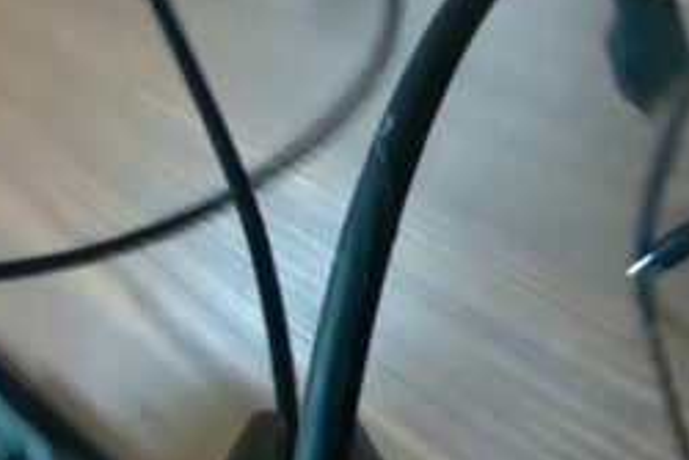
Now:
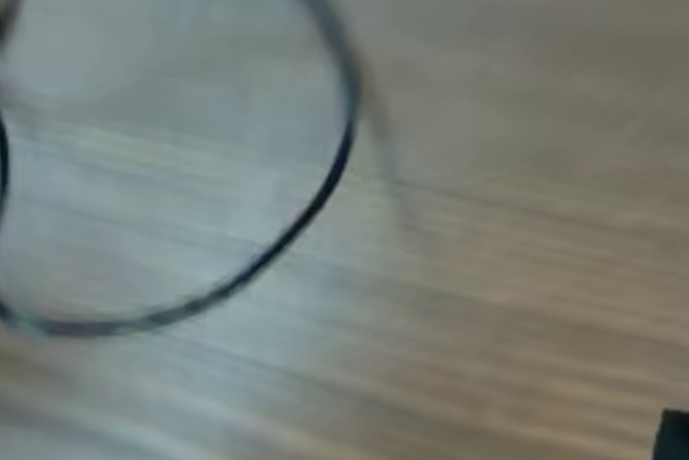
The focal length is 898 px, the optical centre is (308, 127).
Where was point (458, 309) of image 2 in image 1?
out of view
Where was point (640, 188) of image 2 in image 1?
out of view
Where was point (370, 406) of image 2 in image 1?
out of view
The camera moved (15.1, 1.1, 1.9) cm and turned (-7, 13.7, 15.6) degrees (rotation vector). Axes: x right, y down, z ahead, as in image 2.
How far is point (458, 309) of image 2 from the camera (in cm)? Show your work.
In image 1: out of view, so can't triangulate
Depth by eye ≈ 25.7 cm
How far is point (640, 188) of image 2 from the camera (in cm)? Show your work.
In image 1: out of view, so can't triangulate
Depth by eye ≈ 22.3 cm
